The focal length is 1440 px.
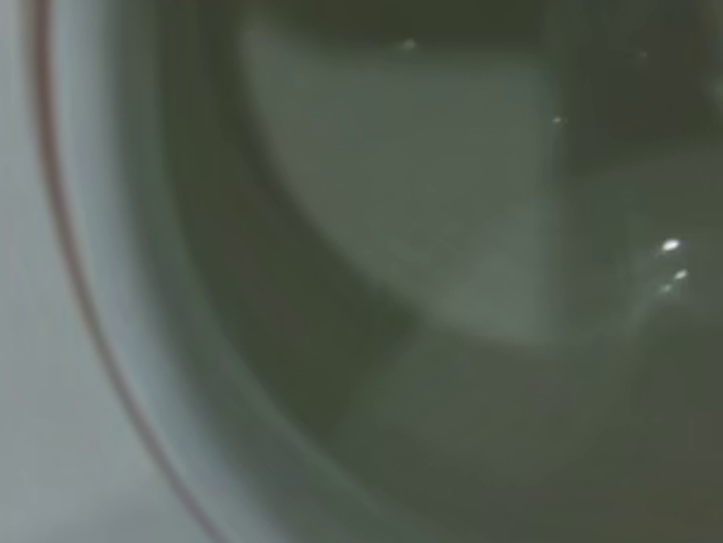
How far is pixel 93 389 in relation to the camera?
166mm

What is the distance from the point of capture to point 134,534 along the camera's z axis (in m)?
0.172

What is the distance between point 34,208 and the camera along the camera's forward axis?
159 millimetres

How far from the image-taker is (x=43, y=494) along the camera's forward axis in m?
0.169

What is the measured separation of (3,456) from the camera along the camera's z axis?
16.7cm

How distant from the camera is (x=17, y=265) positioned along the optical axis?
16.1 cm
